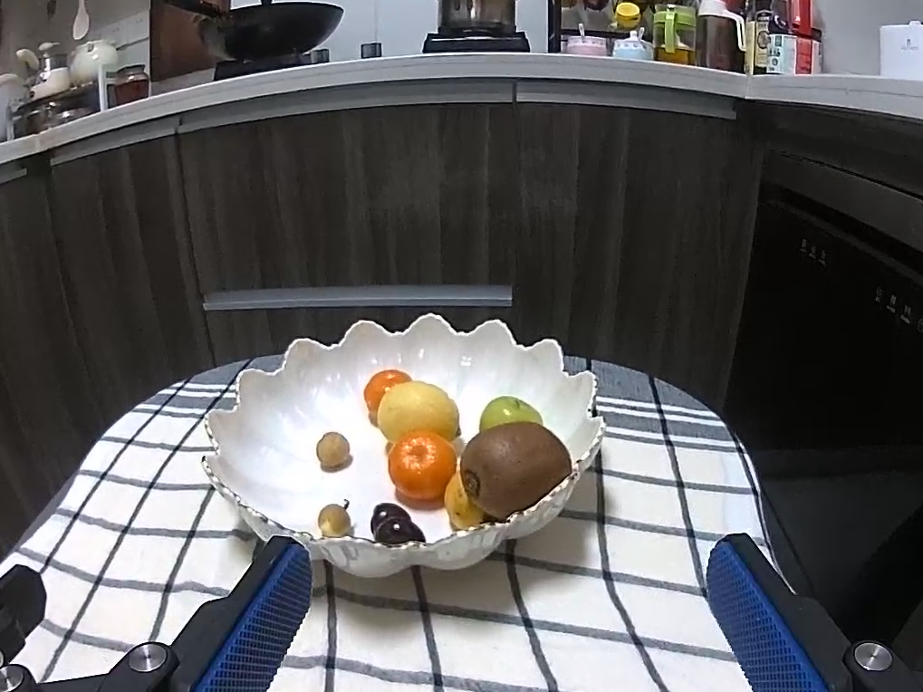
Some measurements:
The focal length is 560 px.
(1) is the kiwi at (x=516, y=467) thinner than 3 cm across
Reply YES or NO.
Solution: NO.
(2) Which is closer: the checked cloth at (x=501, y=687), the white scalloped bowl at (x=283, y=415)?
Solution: It's the checked cloth.
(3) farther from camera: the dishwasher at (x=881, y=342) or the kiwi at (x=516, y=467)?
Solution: Farther: the dishwasher
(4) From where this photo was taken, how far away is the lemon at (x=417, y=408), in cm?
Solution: Roughly 40.5 cm from the viewpoint.
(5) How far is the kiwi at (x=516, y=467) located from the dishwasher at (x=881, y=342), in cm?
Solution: My estimate is 45.9 cm.
